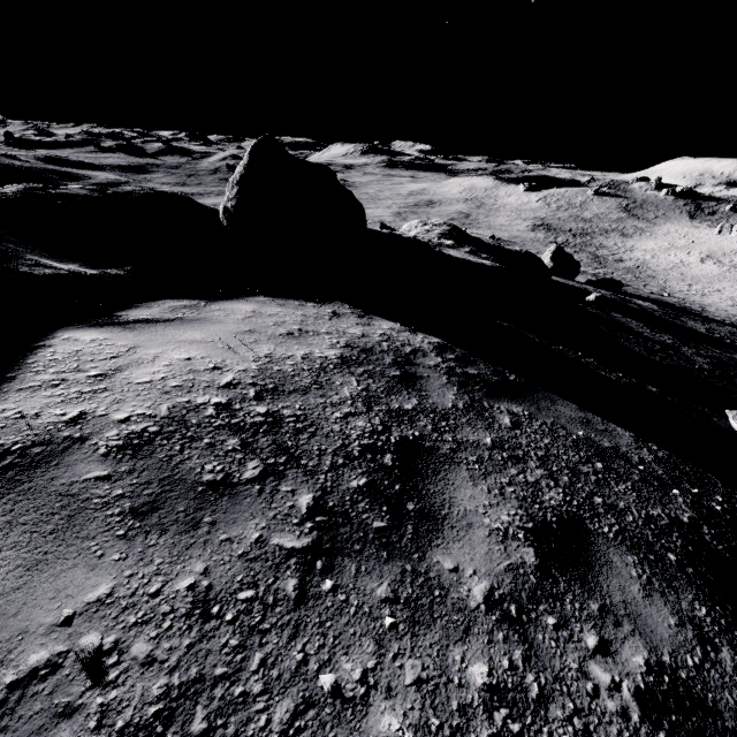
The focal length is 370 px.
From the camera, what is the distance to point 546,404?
4.36 m

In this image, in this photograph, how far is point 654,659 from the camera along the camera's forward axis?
1734mm

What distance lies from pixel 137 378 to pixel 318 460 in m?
1.43

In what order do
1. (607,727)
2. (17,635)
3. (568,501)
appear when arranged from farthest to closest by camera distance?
(568,501)
(607,727)
(17,635)

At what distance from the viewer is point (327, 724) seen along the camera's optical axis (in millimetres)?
1183

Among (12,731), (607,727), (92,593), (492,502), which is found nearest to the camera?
(12,731)

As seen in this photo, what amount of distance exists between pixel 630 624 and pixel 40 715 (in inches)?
95.2

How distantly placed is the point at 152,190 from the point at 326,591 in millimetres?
9652

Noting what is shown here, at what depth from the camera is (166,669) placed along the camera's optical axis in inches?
46.9

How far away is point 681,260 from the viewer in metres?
62.1

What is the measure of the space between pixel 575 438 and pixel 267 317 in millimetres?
3731

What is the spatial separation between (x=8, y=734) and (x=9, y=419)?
5.19 feet

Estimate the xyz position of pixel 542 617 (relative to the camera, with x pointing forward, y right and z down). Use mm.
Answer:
(1762, 834, 1192)

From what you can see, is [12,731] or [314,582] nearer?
[12,731]

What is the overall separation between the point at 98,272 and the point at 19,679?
4.97 meters

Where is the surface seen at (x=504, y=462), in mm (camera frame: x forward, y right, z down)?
(2926, 1083, 745)

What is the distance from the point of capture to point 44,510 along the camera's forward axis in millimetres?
1536

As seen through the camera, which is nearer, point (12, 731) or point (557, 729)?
point (12, 731)

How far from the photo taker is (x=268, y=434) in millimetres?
2395

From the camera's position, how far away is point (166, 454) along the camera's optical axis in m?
2.00

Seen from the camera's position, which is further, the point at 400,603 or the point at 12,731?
the point at 400,603

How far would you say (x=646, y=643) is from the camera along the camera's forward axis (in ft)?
5.91

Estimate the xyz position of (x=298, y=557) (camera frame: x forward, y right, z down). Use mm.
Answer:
(1676, -317, 861)
